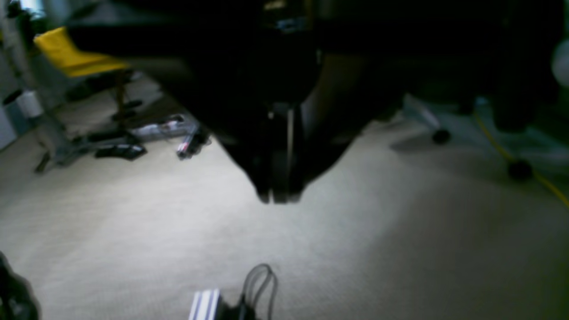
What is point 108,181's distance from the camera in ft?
4.08

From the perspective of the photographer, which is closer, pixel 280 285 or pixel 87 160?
pixel 280 285

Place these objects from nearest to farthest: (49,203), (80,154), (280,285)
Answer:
(280,285) < (49,203) < (80,154)

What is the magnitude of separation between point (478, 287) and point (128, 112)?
2.58 m

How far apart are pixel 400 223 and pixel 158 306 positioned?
2.509 ft

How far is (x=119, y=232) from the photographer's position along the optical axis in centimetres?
90.6

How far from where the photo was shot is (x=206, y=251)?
0.78 m

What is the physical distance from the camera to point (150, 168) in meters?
1.30

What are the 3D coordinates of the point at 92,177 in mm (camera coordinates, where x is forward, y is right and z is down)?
(1301, -1032, 99)

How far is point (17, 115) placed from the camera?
2.24 m

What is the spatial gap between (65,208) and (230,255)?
2.909 feet

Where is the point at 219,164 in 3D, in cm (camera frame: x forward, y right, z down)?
(123.7, -35.5, 3.2)

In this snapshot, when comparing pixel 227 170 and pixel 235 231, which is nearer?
pixel 235 231

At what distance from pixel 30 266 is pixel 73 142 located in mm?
1080

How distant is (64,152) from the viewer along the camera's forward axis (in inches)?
61.48

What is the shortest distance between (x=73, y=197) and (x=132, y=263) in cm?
65.5

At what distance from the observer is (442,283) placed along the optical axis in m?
0.63

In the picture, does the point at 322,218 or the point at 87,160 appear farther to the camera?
the point at 87,160

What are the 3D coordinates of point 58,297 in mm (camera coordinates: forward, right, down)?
(697, -672, 412)

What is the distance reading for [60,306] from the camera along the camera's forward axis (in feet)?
2.21

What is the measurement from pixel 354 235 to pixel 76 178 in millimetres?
1462

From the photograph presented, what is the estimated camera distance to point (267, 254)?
2.437 ft

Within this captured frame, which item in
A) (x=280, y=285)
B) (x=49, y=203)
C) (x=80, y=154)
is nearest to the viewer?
(x=280, y=285)
